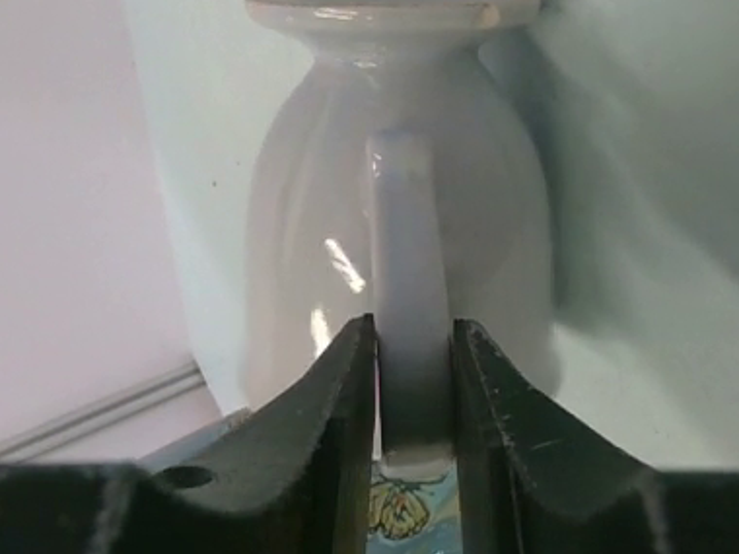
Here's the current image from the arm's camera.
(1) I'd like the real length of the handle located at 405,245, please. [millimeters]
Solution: 64
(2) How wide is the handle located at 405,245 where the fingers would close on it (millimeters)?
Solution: 13
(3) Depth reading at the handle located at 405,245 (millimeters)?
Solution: 138
